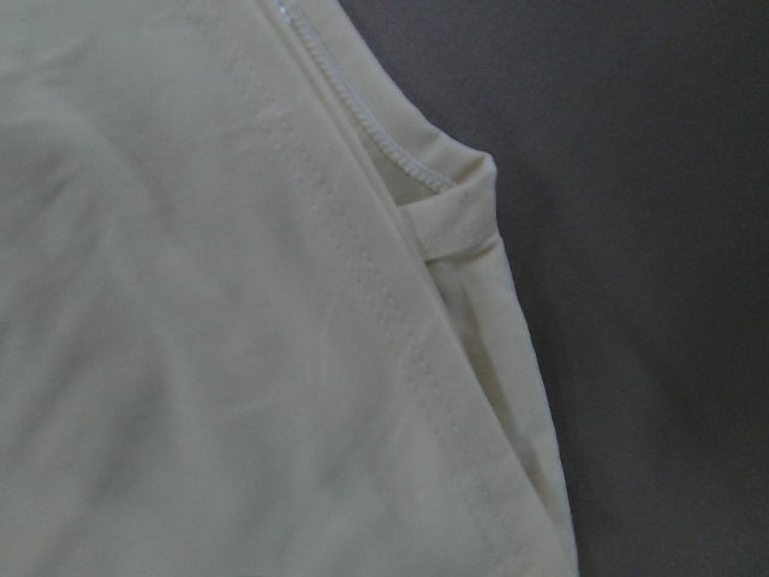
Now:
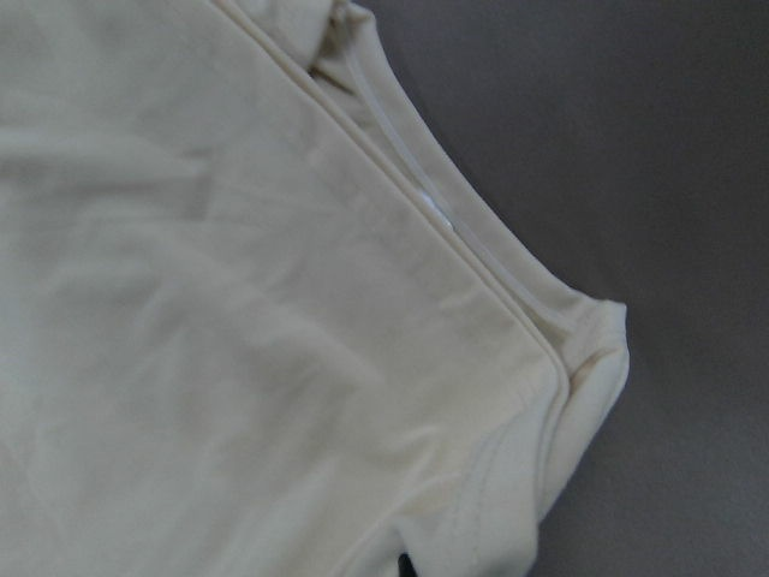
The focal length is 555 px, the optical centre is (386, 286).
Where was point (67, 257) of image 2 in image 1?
out of view
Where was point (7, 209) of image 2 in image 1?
out of view
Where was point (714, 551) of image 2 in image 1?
out of view
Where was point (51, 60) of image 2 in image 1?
out of view
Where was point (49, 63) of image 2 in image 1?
out of view
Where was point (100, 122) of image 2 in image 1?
out of view
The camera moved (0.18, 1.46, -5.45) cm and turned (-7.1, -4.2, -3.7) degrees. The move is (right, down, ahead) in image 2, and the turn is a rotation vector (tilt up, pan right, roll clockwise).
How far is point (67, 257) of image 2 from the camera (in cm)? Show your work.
Same point in image 1: out of view, so can't triangulate
Estimated depth ≈ 23.7 cm
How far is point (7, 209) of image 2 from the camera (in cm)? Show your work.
Same point in image 1: out of view, so can't triangulate
Estimated depth ≈ 23.8 cm
